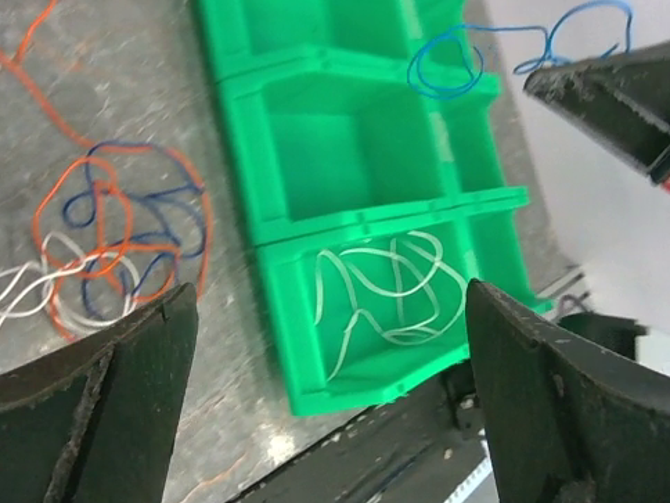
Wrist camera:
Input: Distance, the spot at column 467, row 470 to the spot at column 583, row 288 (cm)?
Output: about 41.1 cm
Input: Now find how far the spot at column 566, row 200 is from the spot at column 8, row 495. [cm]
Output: about 83.6 cm
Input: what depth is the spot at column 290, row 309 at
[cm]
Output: about 37.4 cm
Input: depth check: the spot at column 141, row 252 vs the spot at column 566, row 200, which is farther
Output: the spot at column 566, row 200
